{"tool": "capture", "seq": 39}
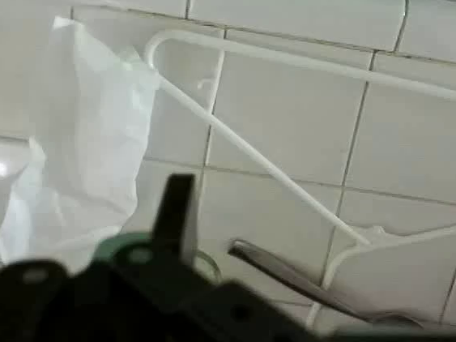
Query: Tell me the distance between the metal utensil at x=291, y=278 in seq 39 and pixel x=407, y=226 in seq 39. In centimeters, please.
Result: approximately 10.3 cm
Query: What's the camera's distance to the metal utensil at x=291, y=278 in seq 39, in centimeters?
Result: approximately 49.4 cm
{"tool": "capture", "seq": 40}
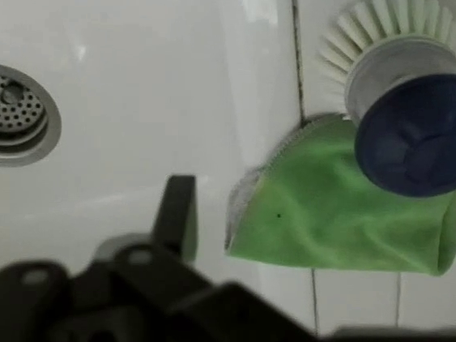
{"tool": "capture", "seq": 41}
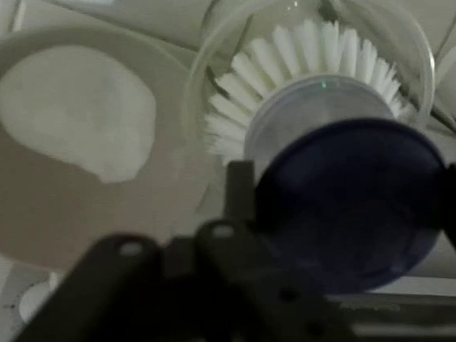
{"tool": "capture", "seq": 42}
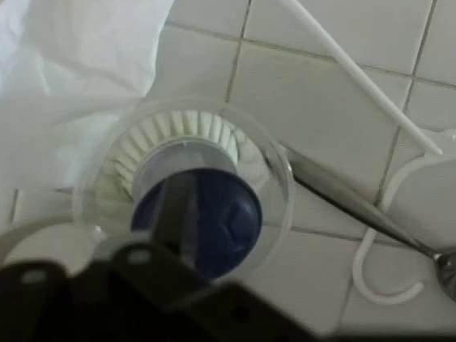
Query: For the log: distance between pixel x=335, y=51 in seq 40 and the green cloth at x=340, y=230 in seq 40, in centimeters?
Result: approximately 10.2 cm
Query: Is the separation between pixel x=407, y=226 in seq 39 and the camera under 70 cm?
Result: yep
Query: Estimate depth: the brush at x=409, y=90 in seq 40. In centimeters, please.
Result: approximately 21.6 cm
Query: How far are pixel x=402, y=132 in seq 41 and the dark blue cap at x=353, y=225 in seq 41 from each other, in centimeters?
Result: approximately 2.8 cm
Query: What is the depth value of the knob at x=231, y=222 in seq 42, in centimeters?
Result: approximately 25.3 cm
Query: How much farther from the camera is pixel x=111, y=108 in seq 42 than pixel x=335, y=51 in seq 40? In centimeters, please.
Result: 5.3 cm
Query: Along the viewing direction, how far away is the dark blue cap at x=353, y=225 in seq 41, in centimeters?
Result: approximately 15.5 cm
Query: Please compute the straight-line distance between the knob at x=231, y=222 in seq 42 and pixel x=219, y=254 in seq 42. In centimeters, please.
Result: approximately 1.4 cm
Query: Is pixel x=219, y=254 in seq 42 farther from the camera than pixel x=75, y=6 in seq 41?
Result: nope
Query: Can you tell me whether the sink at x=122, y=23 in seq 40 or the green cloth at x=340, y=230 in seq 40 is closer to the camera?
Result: the green cloth
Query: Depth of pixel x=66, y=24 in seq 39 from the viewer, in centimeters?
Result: approximately 42.0 cm
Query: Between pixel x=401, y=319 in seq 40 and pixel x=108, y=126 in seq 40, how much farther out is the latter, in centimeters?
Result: approximately 13.6 cm
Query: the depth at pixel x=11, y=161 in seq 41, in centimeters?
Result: approximately 30.1 cm
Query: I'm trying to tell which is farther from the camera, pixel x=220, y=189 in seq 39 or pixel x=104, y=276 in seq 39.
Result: pixel x=220, y=189 in seq 39
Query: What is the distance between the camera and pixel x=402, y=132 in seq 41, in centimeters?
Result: approximately 15.4 cm
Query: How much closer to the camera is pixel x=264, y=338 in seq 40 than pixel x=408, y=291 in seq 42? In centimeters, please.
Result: 32.1 cm
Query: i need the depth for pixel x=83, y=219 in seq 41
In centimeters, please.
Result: approximately 31.2 cm
